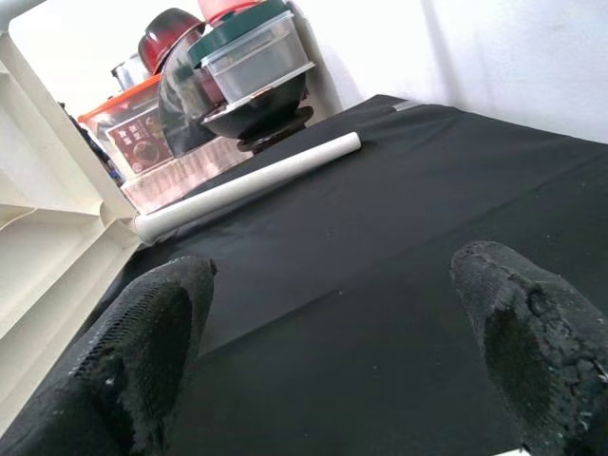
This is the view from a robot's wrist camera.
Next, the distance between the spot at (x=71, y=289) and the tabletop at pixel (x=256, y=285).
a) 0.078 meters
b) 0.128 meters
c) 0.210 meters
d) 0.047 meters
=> c) 0.210 meters
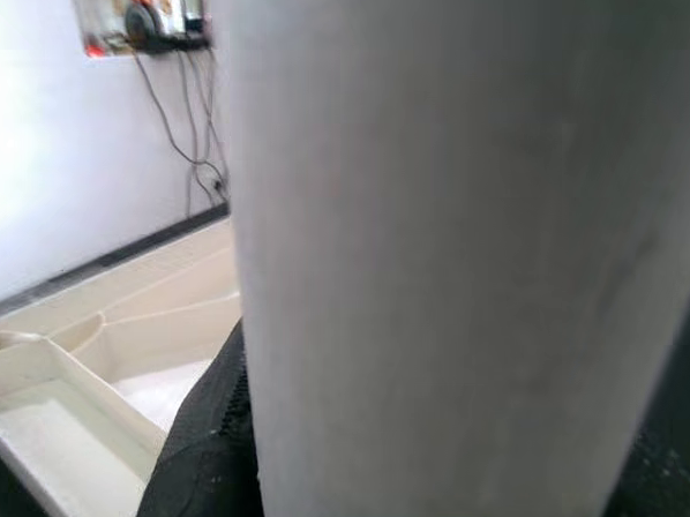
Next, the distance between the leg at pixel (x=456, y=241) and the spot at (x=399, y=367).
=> 0.014 meters
